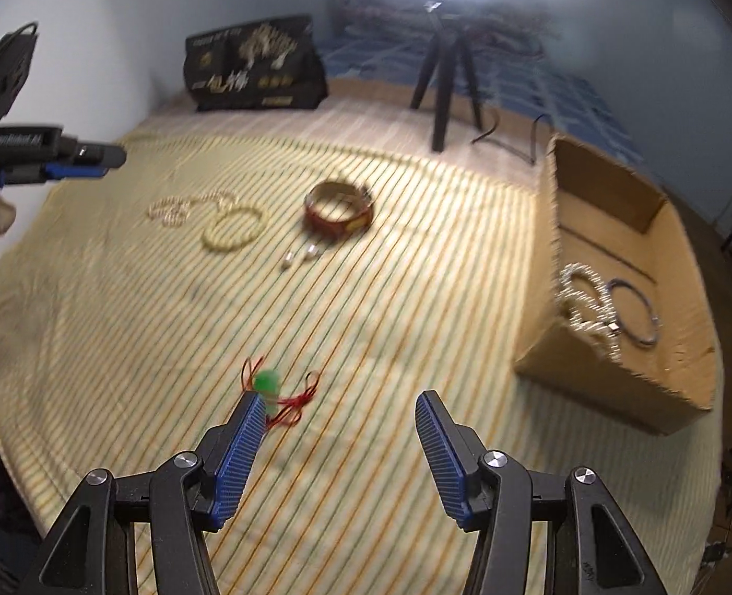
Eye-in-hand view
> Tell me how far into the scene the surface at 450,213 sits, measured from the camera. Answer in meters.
About 0.275 meters.
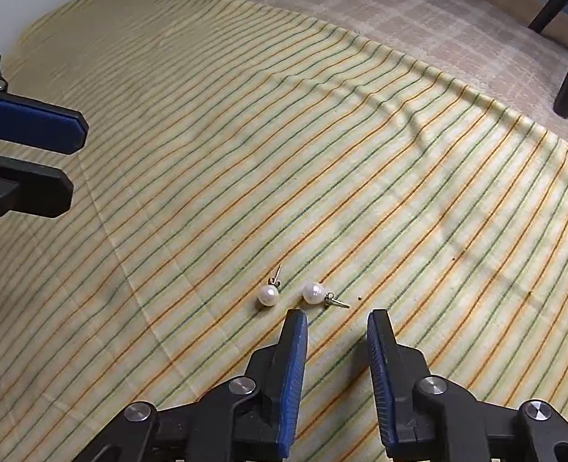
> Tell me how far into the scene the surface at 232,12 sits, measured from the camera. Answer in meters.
About 0.255 meters.
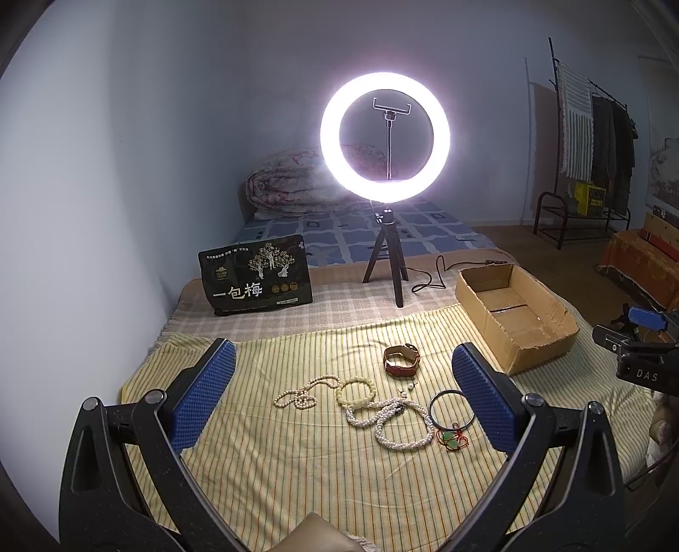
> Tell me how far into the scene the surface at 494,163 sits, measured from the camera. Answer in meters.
About 1.692 meters.
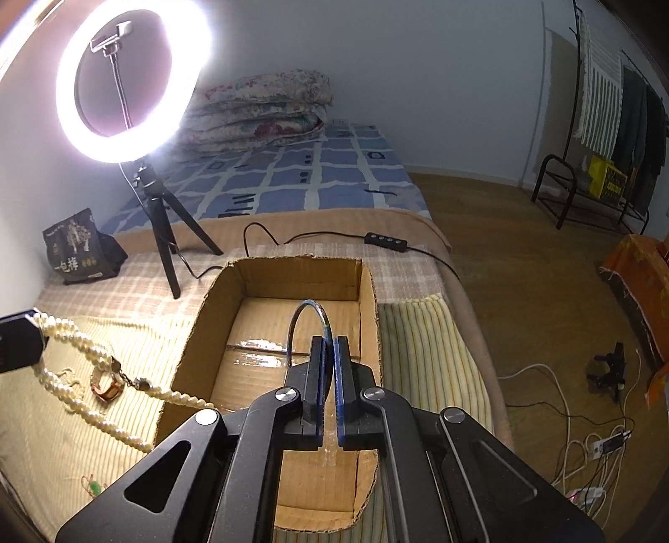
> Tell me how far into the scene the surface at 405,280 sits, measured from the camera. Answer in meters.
About 0.349 meters.
